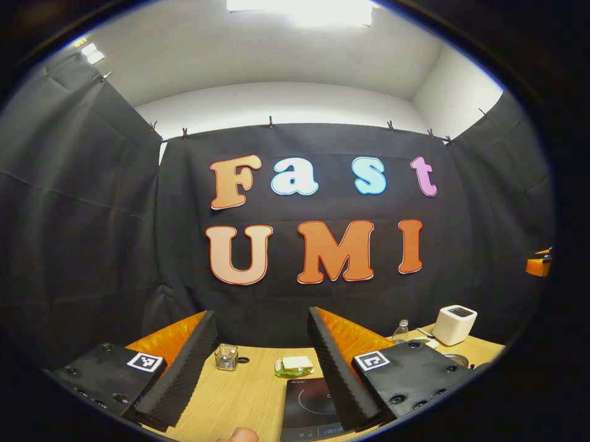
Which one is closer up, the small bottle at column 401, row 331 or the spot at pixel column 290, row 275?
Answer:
The small bottle at column 401, row 331 is in front.
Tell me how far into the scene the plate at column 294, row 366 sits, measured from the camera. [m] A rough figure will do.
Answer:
0.52m, roughly.
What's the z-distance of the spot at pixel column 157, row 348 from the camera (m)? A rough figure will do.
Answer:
0.07m, roughly.
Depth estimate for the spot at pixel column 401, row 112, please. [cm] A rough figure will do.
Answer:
Somewhere near 207cm.
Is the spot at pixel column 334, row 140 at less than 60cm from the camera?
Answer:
Nope.
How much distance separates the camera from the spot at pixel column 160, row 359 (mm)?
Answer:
Close to 53mm.
